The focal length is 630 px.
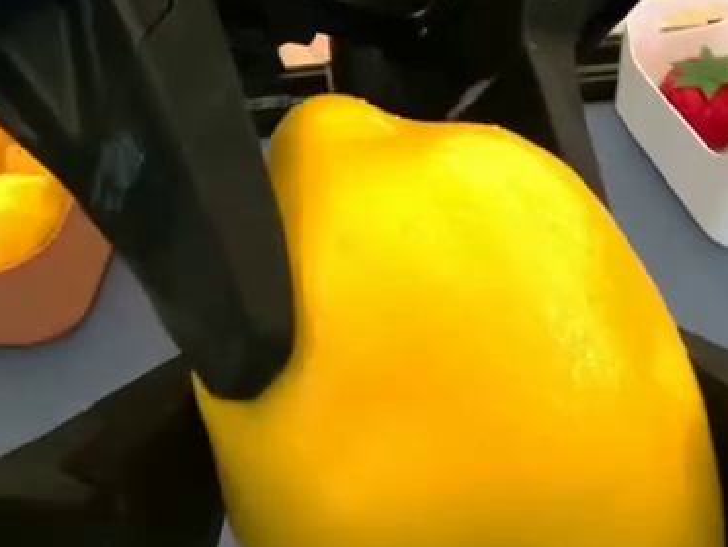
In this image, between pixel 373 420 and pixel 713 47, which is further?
pixel 713 47

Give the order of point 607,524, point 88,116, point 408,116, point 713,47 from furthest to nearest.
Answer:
point 713,47, point 408,116, point 88,116, point 607,524

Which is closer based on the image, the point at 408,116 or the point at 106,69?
the point at 106,69

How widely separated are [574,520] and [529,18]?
0.315 feet

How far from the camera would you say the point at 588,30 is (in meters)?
0.15

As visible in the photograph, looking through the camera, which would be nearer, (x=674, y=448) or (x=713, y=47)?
(x=674, y=448)

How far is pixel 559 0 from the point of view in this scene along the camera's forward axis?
0.420 ft

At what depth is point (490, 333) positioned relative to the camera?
0.07 metres

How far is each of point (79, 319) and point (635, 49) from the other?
42.7cm

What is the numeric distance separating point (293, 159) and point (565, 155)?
0.187 ft

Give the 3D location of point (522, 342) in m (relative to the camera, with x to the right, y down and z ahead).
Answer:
(0.017, 0.007, 0.068)

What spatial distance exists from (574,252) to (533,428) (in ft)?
0.07

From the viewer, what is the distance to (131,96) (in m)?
0.08

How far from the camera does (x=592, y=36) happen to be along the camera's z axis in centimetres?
15.7

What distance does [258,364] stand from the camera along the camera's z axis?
0.236 feet

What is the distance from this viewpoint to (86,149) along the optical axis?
3.62 inches

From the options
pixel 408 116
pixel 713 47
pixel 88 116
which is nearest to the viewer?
pixel 88 116

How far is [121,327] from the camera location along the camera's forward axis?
0.40m

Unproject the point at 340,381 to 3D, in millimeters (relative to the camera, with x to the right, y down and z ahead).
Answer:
(-3, 12, 69)

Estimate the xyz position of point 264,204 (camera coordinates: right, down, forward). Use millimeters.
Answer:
(-12, -8, 75)

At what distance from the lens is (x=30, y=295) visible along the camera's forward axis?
1.171 feet

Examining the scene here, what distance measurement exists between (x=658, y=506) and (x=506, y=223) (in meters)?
0.03

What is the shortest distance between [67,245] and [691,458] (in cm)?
35.5
